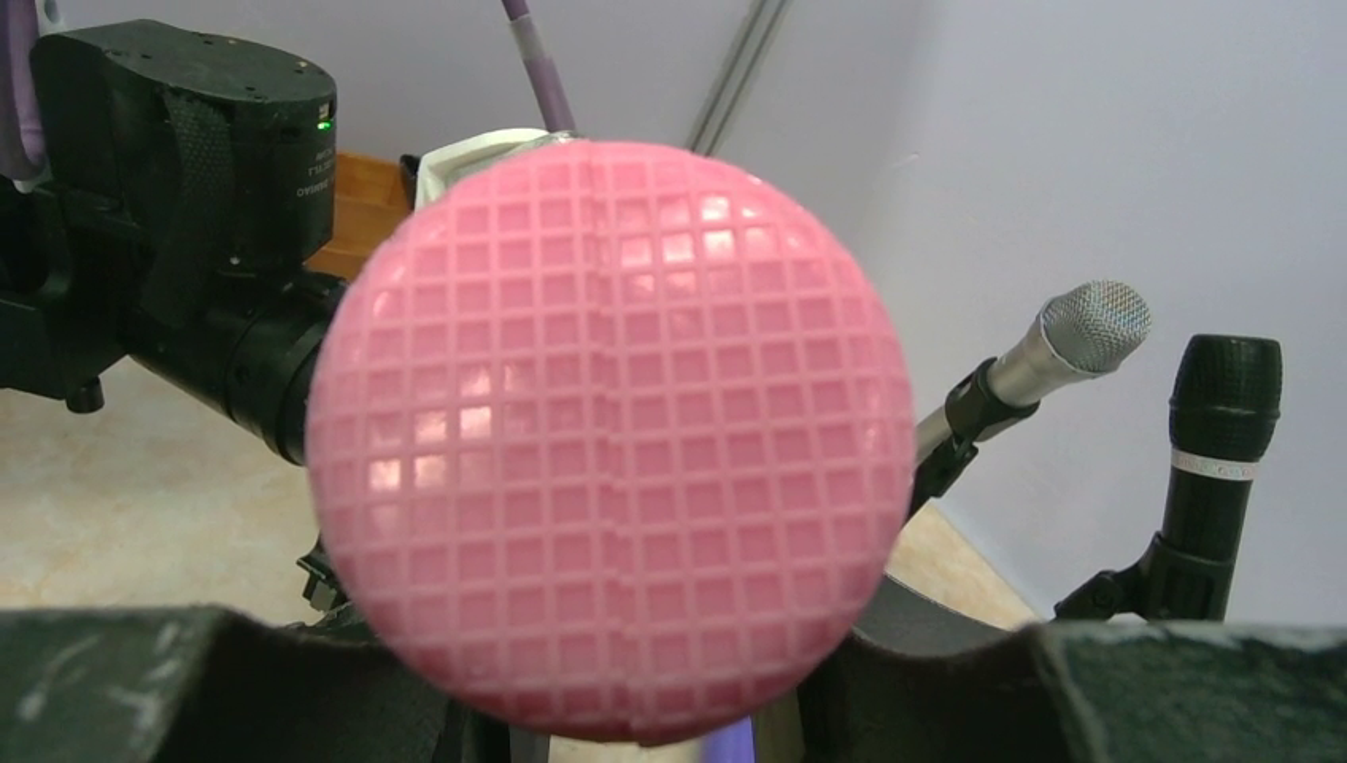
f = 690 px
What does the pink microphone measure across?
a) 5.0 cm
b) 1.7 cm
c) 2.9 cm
a
